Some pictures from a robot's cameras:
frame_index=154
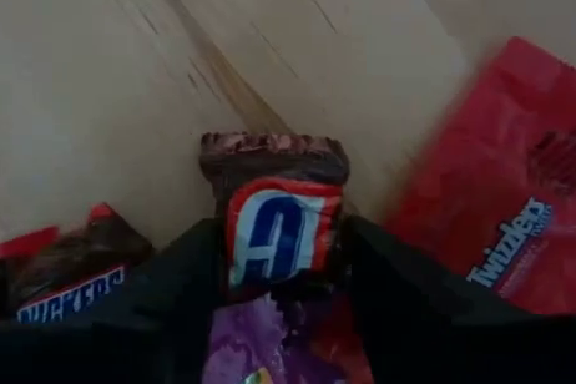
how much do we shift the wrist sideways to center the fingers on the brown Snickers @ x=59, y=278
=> Left by 2.2 in
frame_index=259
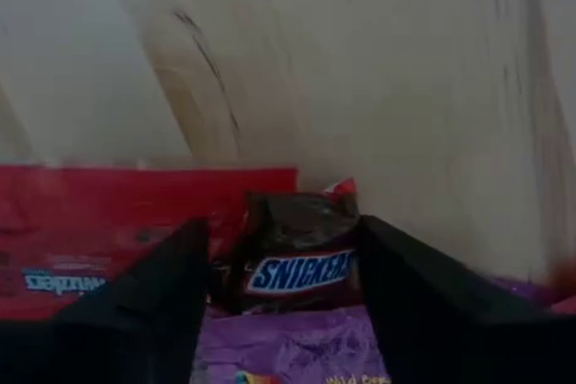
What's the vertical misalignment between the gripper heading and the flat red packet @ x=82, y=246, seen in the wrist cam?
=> Down by 0.5 in
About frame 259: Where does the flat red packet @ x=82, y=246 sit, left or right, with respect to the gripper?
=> Left
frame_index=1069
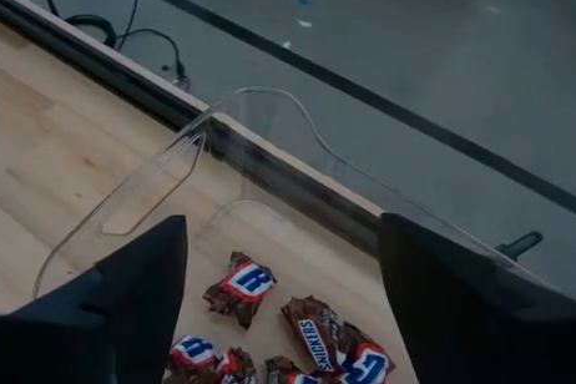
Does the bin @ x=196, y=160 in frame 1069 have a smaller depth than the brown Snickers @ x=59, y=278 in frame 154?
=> Nope
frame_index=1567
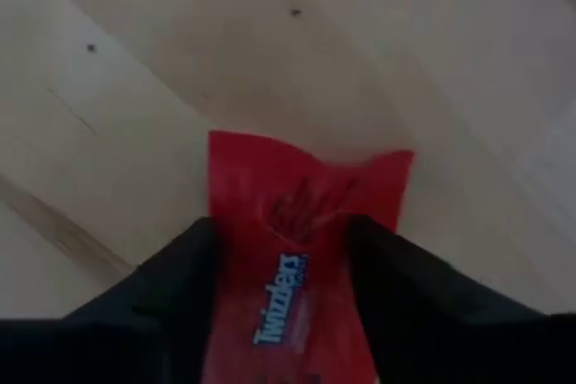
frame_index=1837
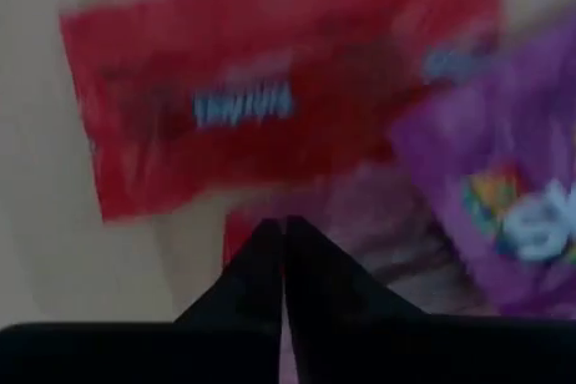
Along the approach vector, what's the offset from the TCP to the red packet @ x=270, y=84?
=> About 0.2 in
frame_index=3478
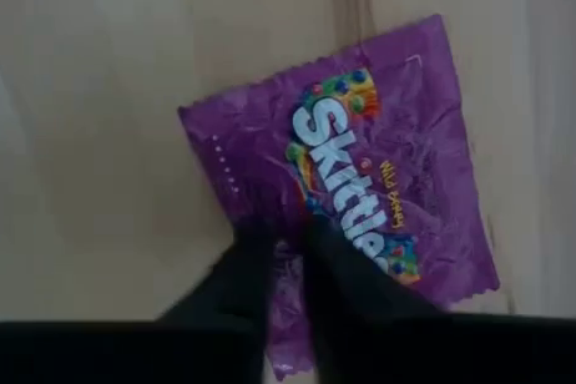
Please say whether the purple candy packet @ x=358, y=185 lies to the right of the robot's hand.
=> Yep
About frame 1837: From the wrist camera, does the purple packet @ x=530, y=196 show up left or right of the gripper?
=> Right
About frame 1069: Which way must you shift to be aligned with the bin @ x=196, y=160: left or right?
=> Left
